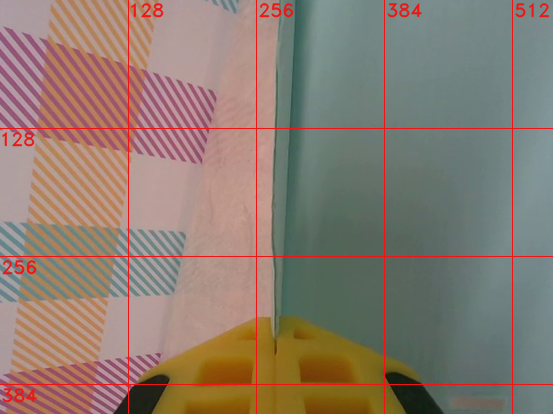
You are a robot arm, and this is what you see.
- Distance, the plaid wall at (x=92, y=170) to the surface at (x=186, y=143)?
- 10.5cm or so.
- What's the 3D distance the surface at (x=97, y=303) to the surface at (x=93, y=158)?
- Close to 17.1cm.
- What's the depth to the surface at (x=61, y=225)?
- Depth: 35.7cm.
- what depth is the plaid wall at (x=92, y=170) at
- The camera is 35.7cm from the plaid wall at (x=92, y=170).
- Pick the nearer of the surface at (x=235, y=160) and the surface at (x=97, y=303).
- the surface at (x=235, y=160)
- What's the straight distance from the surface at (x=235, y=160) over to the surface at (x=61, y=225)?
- 19.6cm
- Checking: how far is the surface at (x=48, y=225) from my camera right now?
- 35.0cm, roughly.
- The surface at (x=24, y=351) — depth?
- Roughly 37.4cm from the viewpoint.
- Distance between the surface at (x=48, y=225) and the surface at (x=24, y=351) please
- My estimate is 14.8cm.
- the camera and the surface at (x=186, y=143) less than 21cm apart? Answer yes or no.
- No
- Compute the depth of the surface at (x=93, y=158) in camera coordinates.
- Close to 35.4cm.
